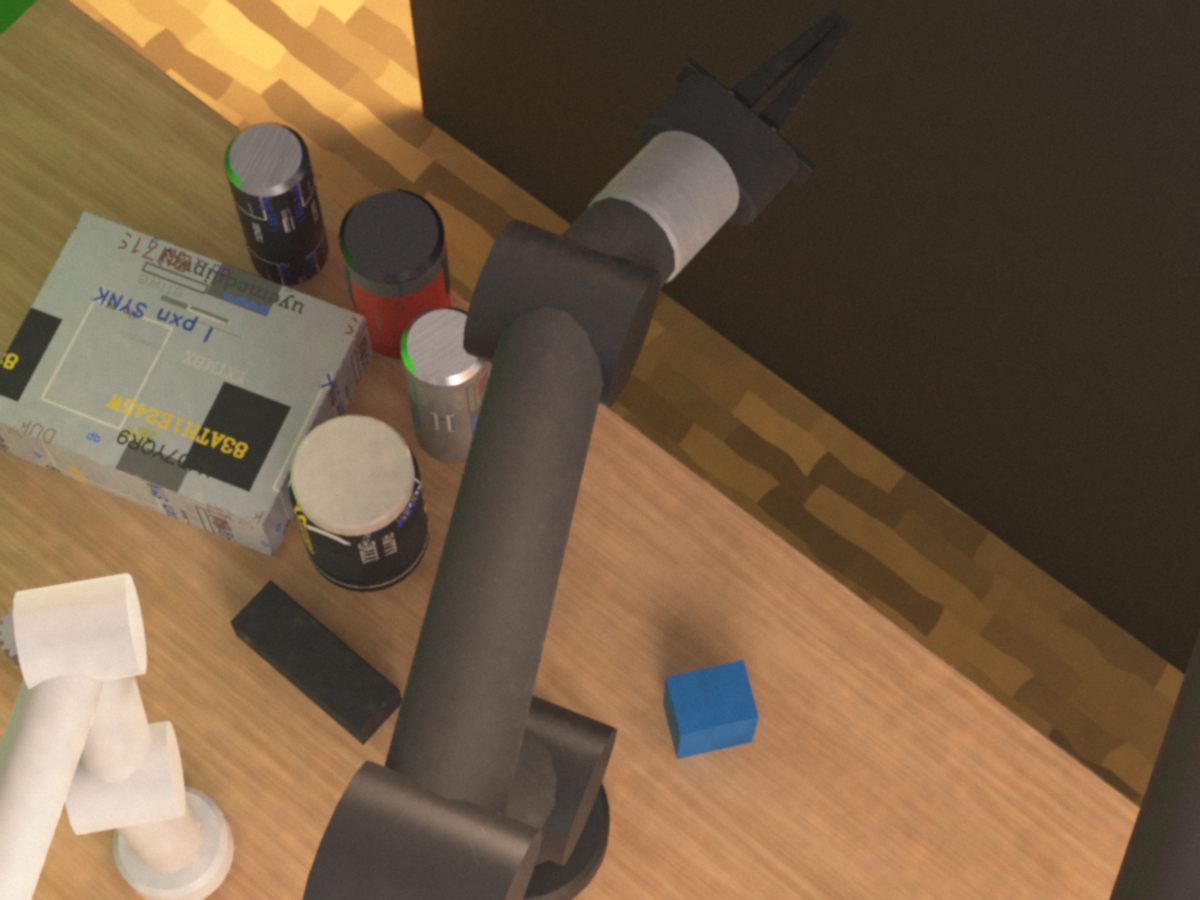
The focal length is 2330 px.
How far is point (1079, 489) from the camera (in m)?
2.01
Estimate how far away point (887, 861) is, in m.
1.43
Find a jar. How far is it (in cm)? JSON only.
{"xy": [359, 503], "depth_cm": 138.6}
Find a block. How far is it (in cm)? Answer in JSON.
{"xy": [710, 709], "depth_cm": 140.0}
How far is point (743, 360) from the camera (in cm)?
227.8
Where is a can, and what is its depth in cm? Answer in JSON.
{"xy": [394, 263], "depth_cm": 143.9}
